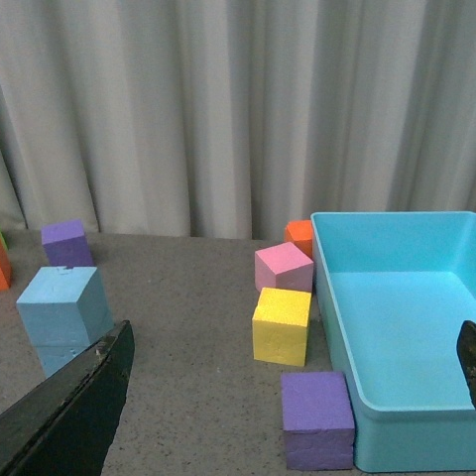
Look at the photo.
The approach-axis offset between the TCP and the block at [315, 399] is 153 mm.
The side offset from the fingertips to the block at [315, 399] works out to 44 mm right.
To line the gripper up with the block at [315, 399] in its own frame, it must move 220 mm down.
